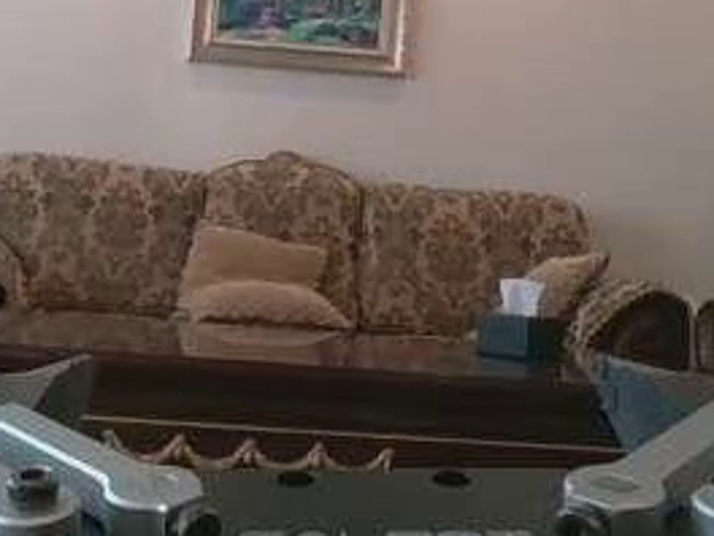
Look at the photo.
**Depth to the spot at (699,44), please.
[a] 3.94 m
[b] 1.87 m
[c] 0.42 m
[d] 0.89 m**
a

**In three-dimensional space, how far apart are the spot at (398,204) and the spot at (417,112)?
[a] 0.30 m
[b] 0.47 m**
b

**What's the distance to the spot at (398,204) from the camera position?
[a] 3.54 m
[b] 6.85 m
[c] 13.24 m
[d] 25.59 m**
a

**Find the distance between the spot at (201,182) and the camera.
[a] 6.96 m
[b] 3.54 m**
b

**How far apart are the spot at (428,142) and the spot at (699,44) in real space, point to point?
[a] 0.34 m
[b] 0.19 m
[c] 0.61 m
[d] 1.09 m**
d

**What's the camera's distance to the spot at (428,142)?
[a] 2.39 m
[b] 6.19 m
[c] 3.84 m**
c

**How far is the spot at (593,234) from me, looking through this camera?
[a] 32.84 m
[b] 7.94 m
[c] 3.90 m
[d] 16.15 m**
c

